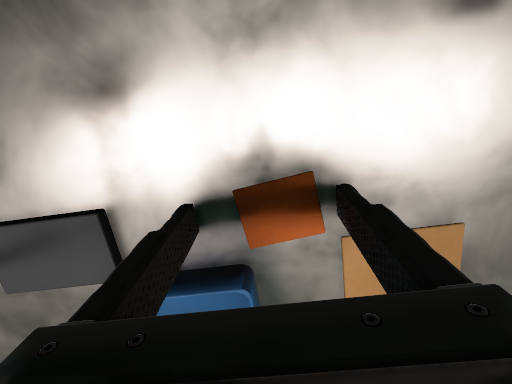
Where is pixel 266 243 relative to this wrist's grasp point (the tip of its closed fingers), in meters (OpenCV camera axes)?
(0.001, 0.027, 0.006)

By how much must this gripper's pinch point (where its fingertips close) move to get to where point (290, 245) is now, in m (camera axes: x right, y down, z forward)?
(0.020, 0.029, 0.009)

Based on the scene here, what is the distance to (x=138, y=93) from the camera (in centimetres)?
18.4

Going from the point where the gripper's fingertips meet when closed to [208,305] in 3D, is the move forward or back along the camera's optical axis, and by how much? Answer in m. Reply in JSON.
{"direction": "forward", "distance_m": 0.027}

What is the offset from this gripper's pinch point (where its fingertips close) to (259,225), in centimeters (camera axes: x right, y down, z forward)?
(-0.4, 1.3, 0.1)

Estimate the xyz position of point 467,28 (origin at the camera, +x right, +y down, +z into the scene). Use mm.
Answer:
(127, -98, 166)

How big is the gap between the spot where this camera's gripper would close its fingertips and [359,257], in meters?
0.08

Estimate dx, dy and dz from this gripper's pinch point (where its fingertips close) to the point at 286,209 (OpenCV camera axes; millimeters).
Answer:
(16, 0, -4)

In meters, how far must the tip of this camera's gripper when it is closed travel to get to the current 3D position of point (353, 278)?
0.09

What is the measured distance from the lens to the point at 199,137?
0.631 feet

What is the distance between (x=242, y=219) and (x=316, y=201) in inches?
2.21

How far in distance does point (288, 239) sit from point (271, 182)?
0.05 m

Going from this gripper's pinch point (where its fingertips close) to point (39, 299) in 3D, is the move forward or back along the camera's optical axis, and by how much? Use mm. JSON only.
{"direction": "forward", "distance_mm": 35}

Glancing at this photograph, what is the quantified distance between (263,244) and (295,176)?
5.9cm

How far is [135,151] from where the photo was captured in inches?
7.76

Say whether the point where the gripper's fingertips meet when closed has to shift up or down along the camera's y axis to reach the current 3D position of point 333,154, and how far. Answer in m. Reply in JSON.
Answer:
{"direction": "up", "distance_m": 0.039}

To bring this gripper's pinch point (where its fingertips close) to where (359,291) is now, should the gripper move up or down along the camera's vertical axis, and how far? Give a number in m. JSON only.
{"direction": "down", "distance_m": 0.068}

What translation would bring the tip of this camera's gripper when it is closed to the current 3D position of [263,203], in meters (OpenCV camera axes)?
(-0.001, -0.004, -0.004)

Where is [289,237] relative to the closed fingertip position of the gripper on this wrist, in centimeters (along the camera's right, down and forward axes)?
(1.9, 2.2, 0.4)

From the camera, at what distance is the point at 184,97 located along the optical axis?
0.605 ft
